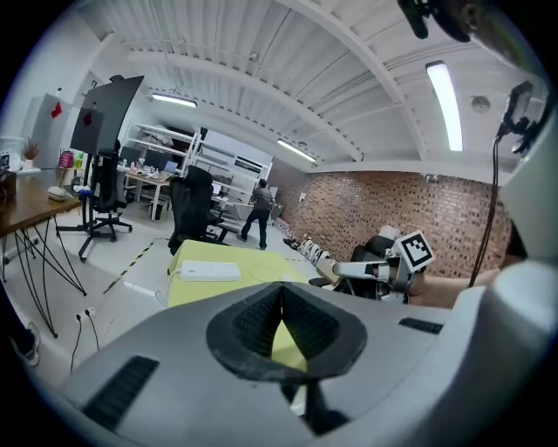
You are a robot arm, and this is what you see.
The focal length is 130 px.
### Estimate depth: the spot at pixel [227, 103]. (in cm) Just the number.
239.9

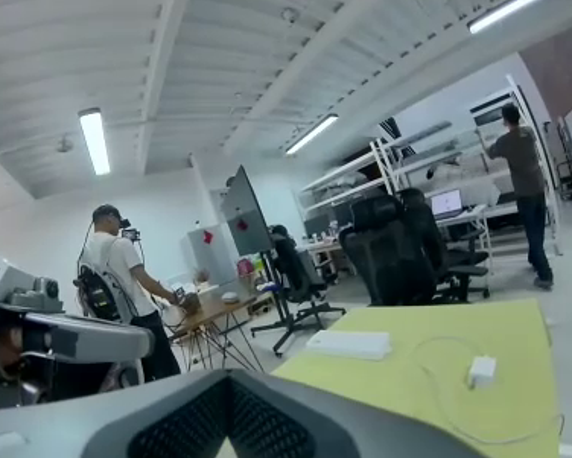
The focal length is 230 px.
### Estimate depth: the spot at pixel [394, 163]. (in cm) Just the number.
370.0

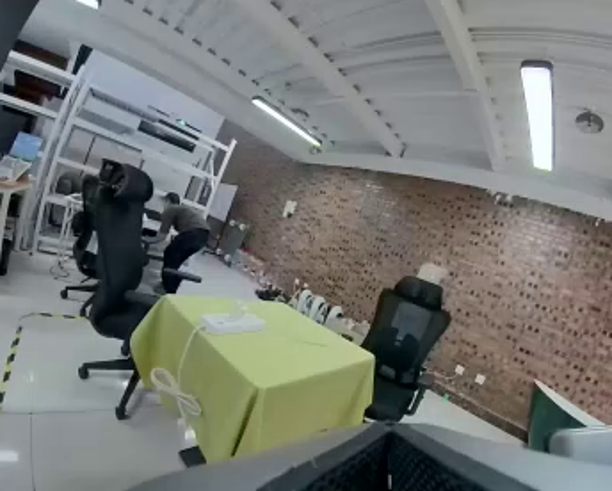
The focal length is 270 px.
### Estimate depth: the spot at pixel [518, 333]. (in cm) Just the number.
199.2

